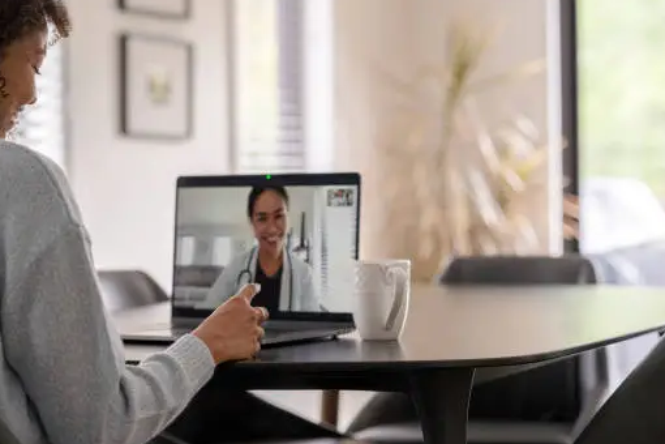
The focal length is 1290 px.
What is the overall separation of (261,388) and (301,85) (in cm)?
389

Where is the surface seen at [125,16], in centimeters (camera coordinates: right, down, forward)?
(-71, -71, 444)

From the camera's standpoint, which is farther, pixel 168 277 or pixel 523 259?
pixel 168 277

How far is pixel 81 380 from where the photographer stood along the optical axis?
1.34 meters

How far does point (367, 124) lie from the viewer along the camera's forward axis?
18.5 ft

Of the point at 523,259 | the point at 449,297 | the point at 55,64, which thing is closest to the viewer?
the point at 449,297

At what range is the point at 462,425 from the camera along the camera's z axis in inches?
64.9

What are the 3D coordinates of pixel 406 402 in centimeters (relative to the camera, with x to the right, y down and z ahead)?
(16, 40, 287)

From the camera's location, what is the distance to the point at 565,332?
1979 millimetres

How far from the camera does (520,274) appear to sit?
329 centimetres

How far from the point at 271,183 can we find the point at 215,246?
0.14 meters

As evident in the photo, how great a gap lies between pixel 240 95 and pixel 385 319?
3.25 meters

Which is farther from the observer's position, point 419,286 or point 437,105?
point 437,105

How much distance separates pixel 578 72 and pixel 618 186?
1.77ft

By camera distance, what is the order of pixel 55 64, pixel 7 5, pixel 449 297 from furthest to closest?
pixel 55 64 → pixel 449 297 → pixel 7 5

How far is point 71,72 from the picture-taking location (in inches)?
165

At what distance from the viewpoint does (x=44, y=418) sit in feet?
4.49

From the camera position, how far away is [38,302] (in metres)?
1.33

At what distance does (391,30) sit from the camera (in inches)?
230

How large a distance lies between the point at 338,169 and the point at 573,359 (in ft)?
8.62

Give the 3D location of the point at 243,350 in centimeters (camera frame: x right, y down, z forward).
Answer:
(-11, 16, 164)

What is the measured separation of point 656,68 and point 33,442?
4.59m

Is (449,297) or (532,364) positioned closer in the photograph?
(532,364)
